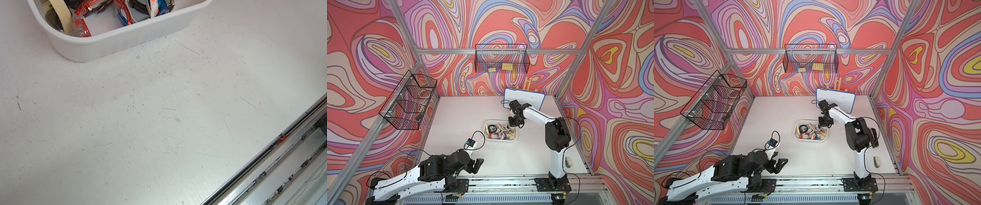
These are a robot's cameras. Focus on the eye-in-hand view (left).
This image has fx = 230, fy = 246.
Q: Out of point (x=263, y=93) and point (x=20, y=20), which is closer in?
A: The nearer one is point (x=20, y=20).
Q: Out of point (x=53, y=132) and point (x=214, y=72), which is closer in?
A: The nearer one is point (x=53, y=132).
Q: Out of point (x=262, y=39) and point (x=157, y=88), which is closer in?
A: The nearer one is point (x=157, y=88).
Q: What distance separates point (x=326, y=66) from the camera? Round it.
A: Approximately 45 cm.
